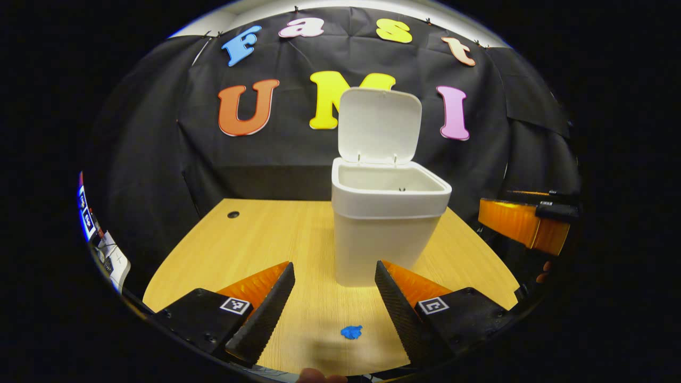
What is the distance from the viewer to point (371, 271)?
0.923 feet

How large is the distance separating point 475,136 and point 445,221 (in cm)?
52.1

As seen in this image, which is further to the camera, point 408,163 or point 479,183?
point 479,183

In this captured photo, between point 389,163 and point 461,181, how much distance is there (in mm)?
580

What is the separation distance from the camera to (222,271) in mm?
299

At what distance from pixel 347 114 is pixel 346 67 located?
0.512m

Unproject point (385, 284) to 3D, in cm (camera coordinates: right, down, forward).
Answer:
(3.4, 7.6, 10.7)

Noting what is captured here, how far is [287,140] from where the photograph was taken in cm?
69.7

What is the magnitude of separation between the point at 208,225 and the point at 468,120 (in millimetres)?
1209

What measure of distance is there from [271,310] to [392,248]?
0.725 feet

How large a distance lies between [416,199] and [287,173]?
2.166ft

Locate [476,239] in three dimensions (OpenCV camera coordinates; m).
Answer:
(0.440, 0.163, 0.394)

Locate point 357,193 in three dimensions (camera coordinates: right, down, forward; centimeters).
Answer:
(2.1, -0.1, 19.7)

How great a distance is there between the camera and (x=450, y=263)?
0.322 meters

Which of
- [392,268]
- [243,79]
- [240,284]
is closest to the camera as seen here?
[240,284]

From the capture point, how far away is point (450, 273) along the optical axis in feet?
0.938

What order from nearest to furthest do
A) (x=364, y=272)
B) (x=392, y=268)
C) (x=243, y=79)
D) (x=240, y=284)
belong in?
(x=240, y=284), (x=392, y=268), (x=364, y=272), (x=243, y=79)

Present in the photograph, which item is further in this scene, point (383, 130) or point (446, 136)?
point (446, 136)

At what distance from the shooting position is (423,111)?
0.582 meters

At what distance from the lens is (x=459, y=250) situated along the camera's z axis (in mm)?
364

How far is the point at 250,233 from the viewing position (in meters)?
0.472

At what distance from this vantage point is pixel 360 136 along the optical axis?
0.342 meters

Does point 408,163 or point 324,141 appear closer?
point 408,163
